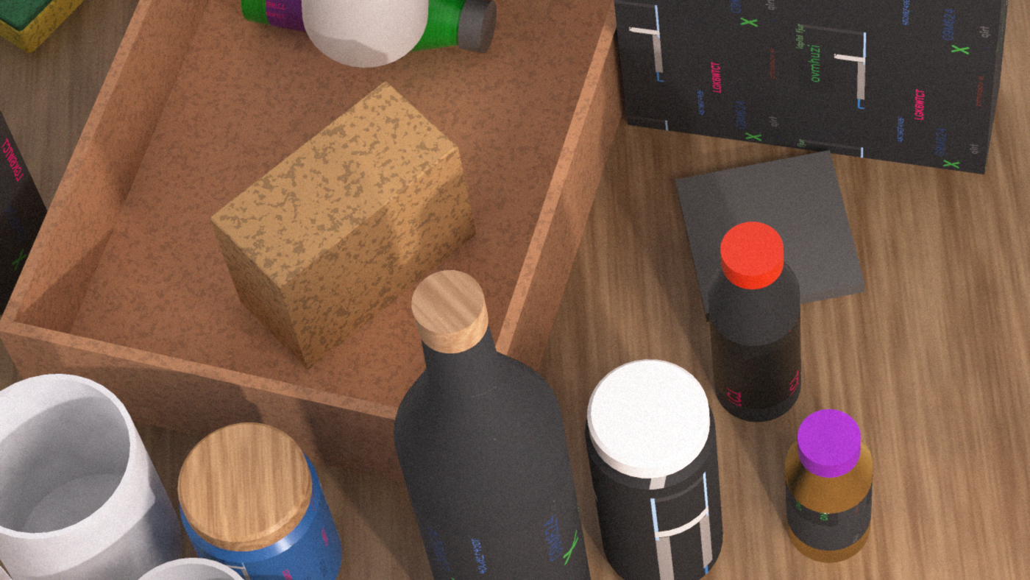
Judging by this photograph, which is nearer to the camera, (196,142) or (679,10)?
(679,10)

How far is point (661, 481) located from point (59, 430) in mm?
324

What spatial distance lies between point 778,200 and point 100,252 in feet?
1.217

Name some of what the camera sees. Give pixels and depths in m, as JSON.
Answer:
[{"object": "tile", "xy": [783, 206], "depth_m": 1.476}, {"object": "jar", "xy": [655, 472], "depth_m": 1.263}]

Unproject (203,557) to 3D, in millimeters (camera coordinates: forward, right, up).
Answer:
(1345, -153, -131)

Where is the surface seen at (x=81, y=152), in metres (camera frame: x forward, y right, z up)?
(1.458, -0.230, 0.073)

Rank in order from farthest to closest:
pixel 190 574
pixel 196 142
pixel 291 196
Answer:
pixel 196 142 > pixel 291 196 > pixel 190 574

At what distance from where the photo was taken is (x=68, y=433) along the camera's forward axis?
1.399m

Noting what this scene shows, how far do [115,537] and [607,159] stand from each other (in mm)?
358

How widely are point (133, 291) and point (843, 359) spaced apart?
0.386m

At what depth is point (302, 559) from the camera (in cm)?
134.6

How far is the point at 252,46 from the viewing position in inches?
61.82

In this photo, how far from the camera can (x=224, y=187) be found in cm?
152.4

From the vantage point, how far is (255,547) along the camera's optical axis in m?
1.320

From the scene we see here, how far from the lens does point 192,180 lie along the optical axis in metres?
1.528

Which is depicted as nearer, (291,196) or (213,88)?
(291,196)

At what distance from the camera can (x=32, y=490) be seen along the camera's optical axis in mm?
1424

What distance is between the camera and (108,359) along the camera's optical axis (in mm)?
1399
